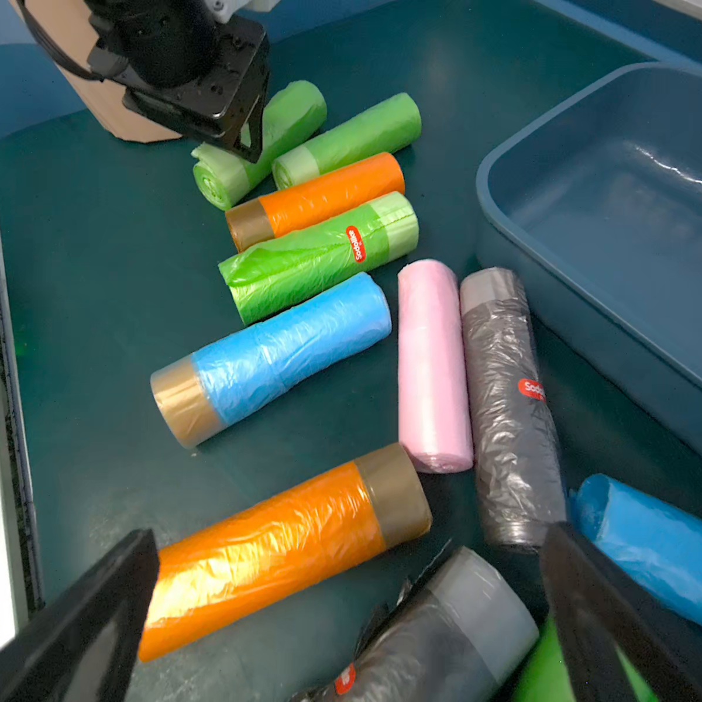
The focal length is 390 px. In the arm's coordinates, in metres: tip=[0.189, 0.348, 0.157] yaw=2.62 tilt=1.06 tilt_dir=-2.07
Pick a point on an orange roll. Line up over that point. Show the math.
Orange roll: at (295, 208)
Where the gripper would land: (350, 598)
Offset right in the picture ≈ -0.040 m
Offset up in the picture ≈ 0.244 m
Picture right, in the arm's axes = (cos(yaw), sin(yaw)) = (cos(2.62), sin(2.62)) = (-0.867, 0.498)
Picture up, in the arm's axes = (-sin(yaw), cos(yaw)) = (-0.498, -0.867)
Move = offset right · picture right + offset up · picture up = -0.040 · (-0.867, 0.498) + 0.244 · (-0.498, -0.867) = (-0.087, -0.231) m
New position = tip + move = (0.189, 0.348) + (-0.087, -0.231) = (0.102, 0.117) m
Length of the move = √((-0.087)² + (-0.231)²) = 0.247 m
Lined up already (within 0.02 m)? 0.247 ≥ 0.02, so no
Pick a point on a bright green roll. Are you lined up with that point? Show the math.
Bright green roll: at (292, 267)
Where the gripper would land: (350, 598)
Offset right in the picture ≈ -0.039 m
Offset up in the picture ≈ 0.184 m
Picture right, in the arm's axes = (cos(yaw), sin(yaw)) = (cos(2.62), sin(2.62)) = (-0.867, 0.498)
Picture up, in the arm's axes = (-sin(yaw), cos(yaw)) = (-0.498, -0.867)
Move = offset right · picture right + offset up · picture up = -0.039 · (-0.867, 0.498) + 0.184 · (-0.498, -0.867) = (-0.058, -0.179) m
New position = tip + move = (0.189, 0.348) + (-0.058, -0.179) = (0.131, 0.169) m
Length of the move = √((-0.058)² + (-0.179)²) = 0.188 m
Lined up (within 0.02 m)? 0.188 ≥ 0.02, so no
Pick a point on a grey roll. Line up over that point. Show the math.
Grey roll: at (522, 495)
Where the gripper would land: (350, 598)
Offset right in the picture ≈ 0.085 m
Offset up in the picture ≈ 0.040 m
Picture right, in the arm's axes = (cos(yaw), sin(yaw)) = (cos(2.62), sin(2.62)) = (-0.867, 0.498)
Picture up, in the arm's axes = (-sin(yaw), cos(yaw)) = (-0.498, -0.867)
Move = offset right · picture right + offset up · picture up = 0.085 · (-0.867, 0.498) + 0.040 · (-0.498, -0.867) = (-0.094, 0.008) m
New position = tip + move = (0.189, 0.348) + (-0.094, 0.008) = (0.095, 0.356) m
Length of the move = √((-0.094)² + 0.008²) = 0.094 m
Lined up already (within 0.02 m)? 0.094 ≥ 0.02, so no
